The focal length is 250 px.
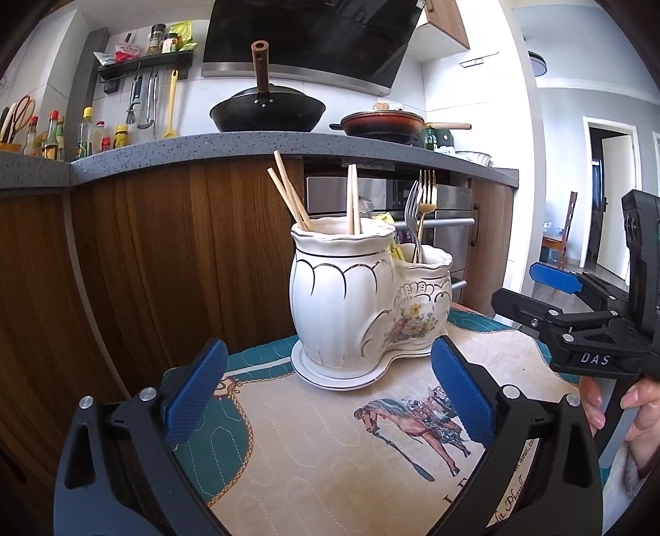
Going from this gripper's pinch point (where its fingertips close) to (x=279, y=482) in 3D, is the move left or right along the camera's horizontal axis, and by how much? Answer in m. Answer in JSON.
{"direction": "left", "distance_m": 0.033}

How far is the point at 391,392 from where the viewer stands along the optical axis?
0.721 ft

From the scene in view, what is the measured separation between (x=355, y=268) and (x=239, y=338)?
39.9 cm

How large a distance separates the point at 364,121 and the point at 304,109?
0.256 m

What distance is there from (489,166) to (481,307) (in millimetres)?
674

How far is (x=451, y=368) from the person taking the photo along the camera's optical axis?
0.084 metres

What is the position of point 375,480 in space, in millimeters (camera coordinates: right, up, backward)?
(35, -148, -132)

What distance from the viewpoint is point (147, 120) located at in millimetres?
624

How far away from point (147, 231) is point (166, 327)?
187 millimetres

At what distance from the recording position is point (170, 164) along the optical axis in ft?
1.099

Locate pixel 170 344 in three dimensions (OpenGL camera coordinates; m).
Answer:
(-0.312, -0.148, -0.423)

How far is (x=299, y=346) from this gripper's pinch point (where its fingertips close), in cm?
13.8

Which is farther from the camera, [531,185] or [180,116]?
[531,185]

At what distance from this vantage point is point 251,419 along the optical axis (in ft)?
0.607

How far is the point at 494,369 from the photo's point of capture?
227 millimetres

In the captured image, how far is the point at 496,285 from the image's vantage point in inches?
39.97

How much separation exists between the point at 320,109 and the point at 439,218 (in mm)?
482

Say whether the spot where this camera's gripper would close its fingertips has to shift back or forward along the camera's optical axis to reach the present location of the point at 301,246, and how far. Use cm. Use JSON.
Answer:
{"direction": "forward", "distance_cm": 6.0}

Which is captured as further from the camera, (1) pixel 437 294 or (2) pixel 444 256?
(2) pixel 444 256

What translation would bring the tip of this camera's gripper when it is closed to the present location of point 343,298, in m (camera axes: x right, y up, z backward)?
(0.012, 0.015, -0.050)

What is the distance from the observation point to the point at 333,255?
179 millimetres

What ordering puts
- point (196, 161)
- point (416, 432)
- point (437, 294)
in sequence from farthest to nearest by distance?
point (196, 161) → point (437, 294) → point (416, 432)

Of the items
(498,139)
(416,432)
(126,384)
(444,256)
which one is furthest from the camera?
(498,139)

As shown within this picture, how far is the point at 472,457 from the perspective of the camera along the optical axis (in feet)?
0.439

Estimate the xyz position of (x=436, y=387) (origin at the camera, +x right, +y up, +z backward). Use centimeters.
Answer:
(11.0, -11.8, -22.0)

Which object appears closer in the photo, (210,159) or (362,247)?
(362,247)

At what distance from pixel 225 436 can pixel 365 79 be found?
132.7 centimetres
